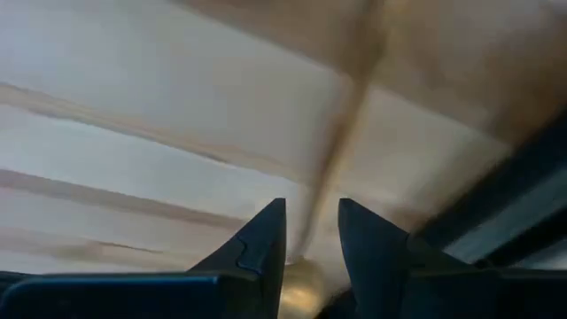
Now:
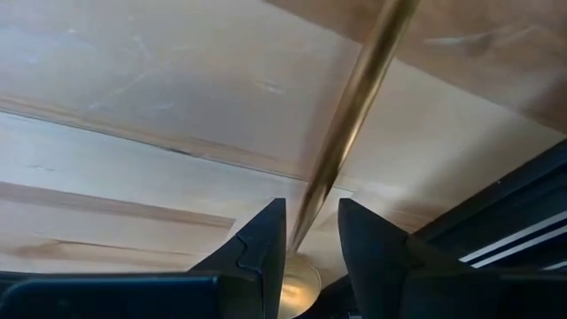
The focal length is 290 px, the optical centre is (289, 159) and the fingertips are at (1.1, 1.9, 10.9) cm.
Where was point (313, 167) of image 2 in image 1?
[316, 175]
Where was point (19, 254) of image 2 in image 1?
[61, 256]
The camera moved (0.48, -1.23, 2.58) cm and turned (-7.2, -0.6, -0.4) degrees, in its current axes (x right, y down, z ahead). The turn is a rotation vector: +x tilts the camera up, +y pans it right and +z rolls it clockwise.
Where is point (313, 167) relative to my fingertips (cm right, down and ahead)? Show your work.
Same point in image 1: (316, 175)
Lens distortion: small
With the camera's turn undone = (316, 175) rotated by (7.2, 0.6, 0.4) degrees = (319, 139)
Disparity in y = 139 - 167 = -28 px
Pixels from centre = 139 - 159 = -20 px
Depth = (focal length * move down - pixels from centre * move ahead) / disparity = (290 * (-1.23) - (-20) * 2.58) / (-28) = (-356.7 - (-51.6)) / (-28) = -305.1 / (-28) = 10.9 cm
Right of the camera = (x - centre x) * depth / focal length = (313 - 289) * 10.9 / 290 = 0.9 cm
Down from the camera = (y - centre y) * depth / focal length = (167 - 159) * 10.9 / 290 = 0.3 cm
Offset = (right, down, depth) - fingertips = (0.9, 0.3, 10.9) - (1.1, 1.9, 10.9) = (-0.2, -1.6, 0.0) cm
Between the fingers? maybe
